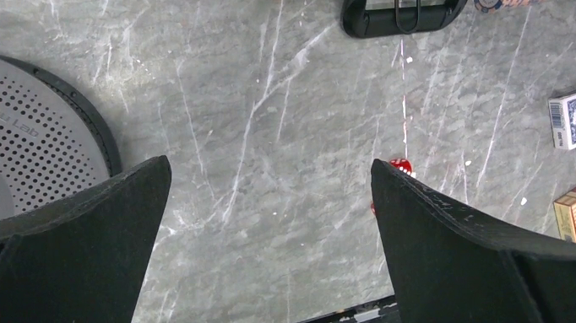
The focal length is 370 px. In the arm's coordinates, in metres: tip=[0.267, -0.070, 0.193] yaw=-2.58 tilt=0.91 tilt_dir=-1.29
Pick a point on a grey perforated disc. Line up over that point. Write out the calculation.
Grey perforated disc: at (9, 138)
Going straight down, the gripper lands at: (209, 138)
Error right in the picture ≈ -0.127 m
Error up in the picture ≈ 0.004 m
Picture right, in the arm's axes = (cos(yaw), sin(yaw)) = (cos(-2.58), sin(-2.58)) = (-0.846, -0.533)
Picture up, in the arm's axes = (-sin(yaw), cos(yaw)) = (0.533, -0.846)
Move = error right * picture right + error up * picture up = -0.127 * (-0.846, -0.533) + 0.004 * (0.533, -0.846) = (0.110, 0.064) m
Goal = tip + move = (0.267, -0.070) + (0.110, 0.064) = (0.377, -0.006) m
Length of the move = sqrt(0.110^2 + 0.064^2) = 0.127 m
Lined up before moving (within 0.02 m)? 0.127 >= 0.02, so no
